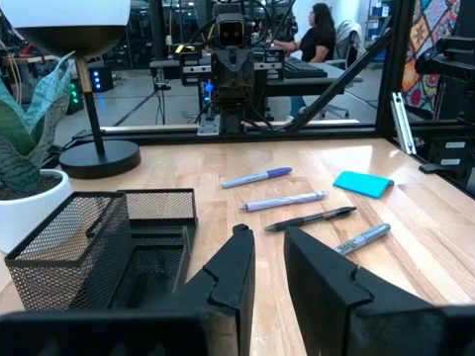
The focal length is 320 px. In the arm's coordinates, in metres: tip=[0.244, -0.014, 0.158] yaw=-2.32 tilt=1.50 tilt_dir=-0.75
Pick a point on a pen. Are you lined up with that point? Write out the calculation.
Pen: at (343, 212)
Where the gripper would land if it went straight down: below the image
Gap right in the image ≈ 0.137 m
Gap up in the image ≈ 0.302 m
Image right, in the arm's axes = (cos(yaw), sin(yaw)) = (cos(-2.32), sin(-2.32)) = (-0.681, -0.732)
Image up, in the arm's axes = (-sin(yaw), cos(yaw)) = (0.732, -0.681)
Move = gap right * image right + gap up * image up = 0.137 * (-0.681, -0.732) + 0.302 * (0.732, -0.681) = (0.128, -0.306) m
New position = tip + move = (0.244, -0.014) + (0.128, -0.306) = (0.372, -0.320) m
Distance to move = sqrt(0.128^2 + (-0.306)^2) = 0.332 m
Lined up (within 0.02 m)? 0.332 >= 0.02, so no
